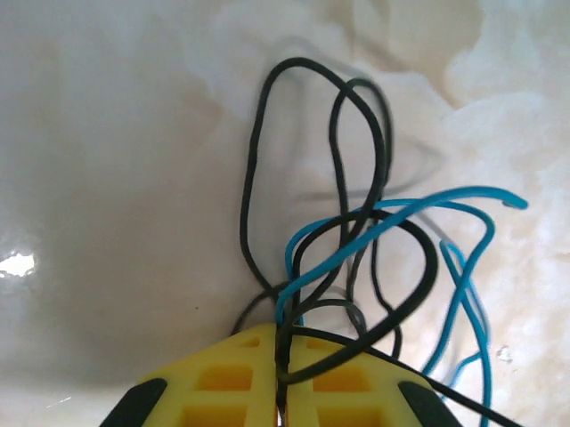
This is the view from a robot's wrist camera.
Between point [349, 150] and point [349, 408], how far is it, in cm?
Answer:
roughly 5.8 centimeters
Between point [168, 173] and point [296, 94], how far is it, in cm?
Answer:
roughly 3.4 centimeters
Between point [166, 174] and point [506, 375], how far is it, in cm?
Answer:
roughly 15.7 centimeters
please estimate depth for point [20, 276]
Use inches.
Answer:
roughly 2.9 inches
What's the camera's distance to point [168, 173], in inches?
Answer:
roughly 3.0 inches
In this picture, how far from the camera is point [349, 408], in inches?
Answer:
roughly 2.3 inches
